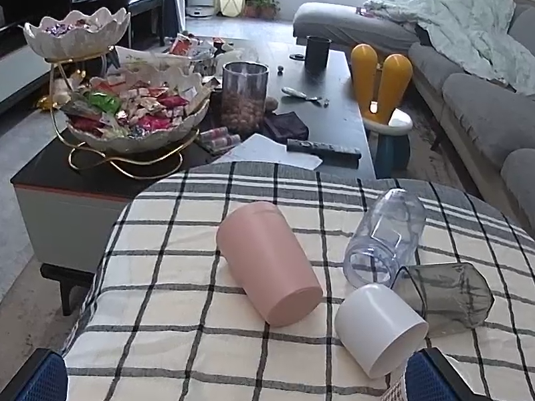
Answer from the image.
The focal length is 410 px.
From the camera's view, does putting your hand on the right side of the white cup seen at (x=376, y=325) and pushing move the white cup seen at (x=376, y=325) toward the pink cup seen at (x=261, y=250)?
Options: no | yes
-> yes
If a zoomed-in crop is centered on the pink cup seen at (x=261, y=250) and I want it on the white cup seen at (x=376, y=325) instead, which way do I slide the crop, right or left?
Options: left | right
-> right
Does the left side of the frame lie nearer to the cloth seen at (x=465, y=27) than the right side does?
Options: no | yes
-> no
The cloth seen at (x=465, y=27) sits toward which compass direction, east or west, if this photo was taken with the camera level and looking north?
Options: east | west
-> east
